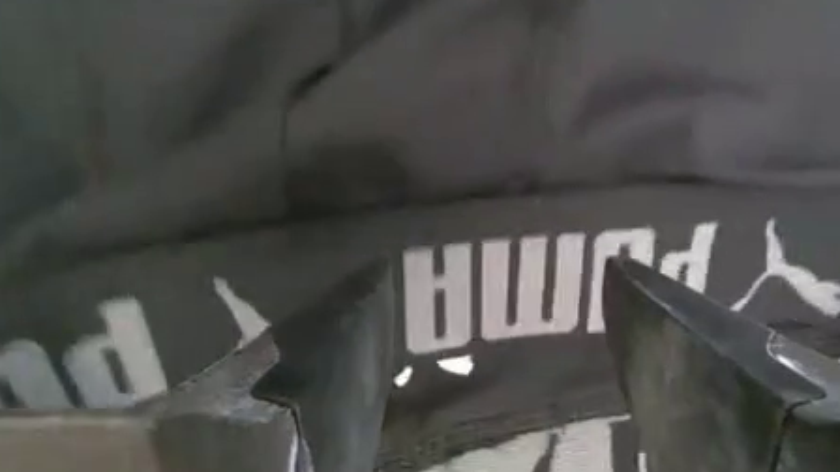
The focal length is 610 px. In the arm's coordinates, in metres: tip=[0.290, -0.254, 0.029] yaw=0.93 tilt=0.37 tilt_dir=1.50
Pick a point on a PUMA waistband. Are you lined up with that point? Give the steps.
PUMA waistband: pixel (550, 289)
Where the gripper would land: (446, 248)
Offset right in the image ≈ 0.025 m
Offset up in the image ≈ -0.011 m
Image right, in the arm's axes = (cos(yaw), sin(yaw)) = (cos(0.93), sin(0.93)) = (0.598, 0.802)
Image up, in the arm's axes = (-sin(yaw), cos(yaw)) = (-0.802, 0.598)
Move = offset right * image right + offset up * image up = 0.025 * (0.598, 0.802) + (-0.011) * (-0.802, 0.598) = (0.024, 0.013) m
Target = tip + move = (0.290, -0.254) + (0.024, 0.013) = (0.314, -0.241) m
Distance to move = sqrt(0.024^2 + 0.013^2) = 0.027 m
Lined up (within 0.02 m)? 0.027 >= 0.02, so no
